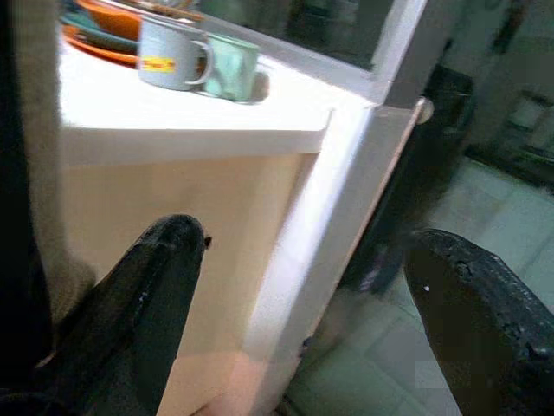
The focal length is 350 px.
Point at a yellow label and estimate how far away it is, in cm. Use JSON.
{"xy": [154, 64], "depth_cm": 43.8}
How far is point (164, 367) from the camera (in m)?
0.07
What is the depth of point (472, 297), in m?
0.07
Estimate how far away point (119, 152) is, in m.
0.30
